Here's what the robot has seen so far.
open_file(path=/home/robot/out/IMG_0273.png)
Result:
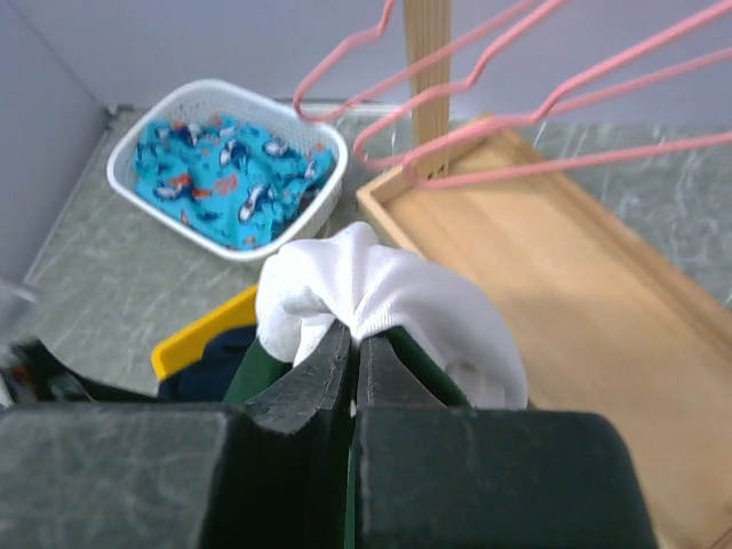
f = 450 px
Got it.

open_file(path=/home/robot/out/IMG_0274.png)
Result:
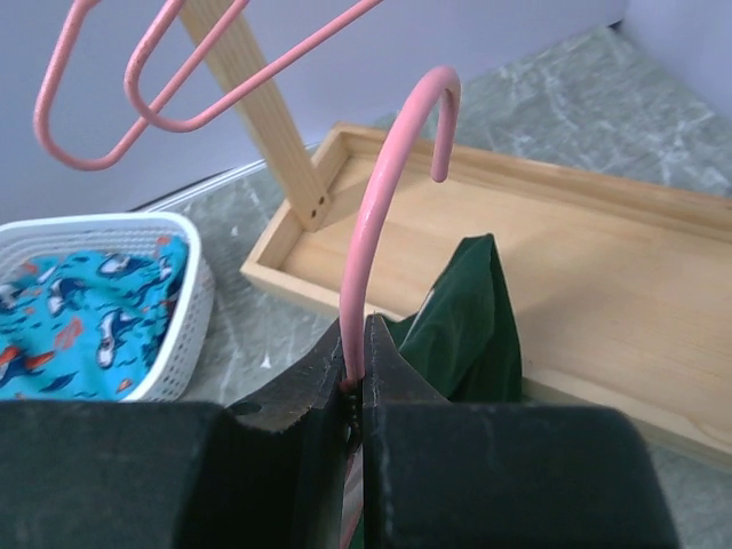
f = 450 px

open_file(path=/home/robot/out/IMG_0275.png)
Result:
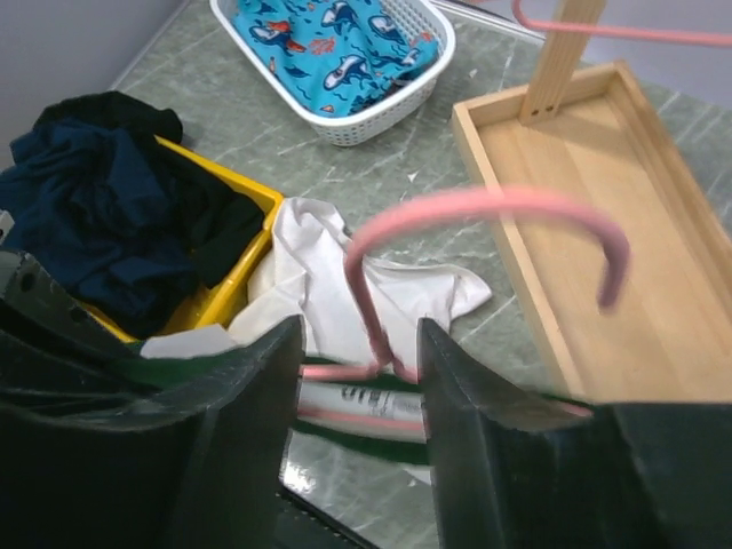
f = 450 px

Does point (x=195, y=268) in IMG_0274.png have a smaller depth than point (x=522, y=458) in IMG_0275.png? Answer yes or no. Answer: No
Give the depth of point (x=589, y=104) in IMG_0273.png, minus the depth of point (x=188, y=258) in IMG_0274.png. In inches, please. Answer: 4.8
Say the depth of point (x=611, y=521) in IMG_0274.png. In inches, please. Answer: 1.1
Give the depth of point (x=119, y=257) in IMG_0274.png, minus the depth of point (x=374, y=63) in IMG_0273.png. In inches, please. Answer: -5.4
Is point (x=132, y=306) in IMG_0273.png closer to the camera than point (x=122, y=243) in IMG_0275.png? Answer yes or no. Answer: No
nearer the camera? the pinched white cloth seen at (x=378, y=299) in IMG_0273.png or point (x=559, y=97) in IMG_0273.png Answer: pinched white cloth seen at (x=378, y=299) in IMG_0273.png
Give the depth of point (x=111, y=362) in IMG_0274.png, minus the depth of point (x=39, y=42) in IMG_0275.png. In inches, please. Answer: -6.2
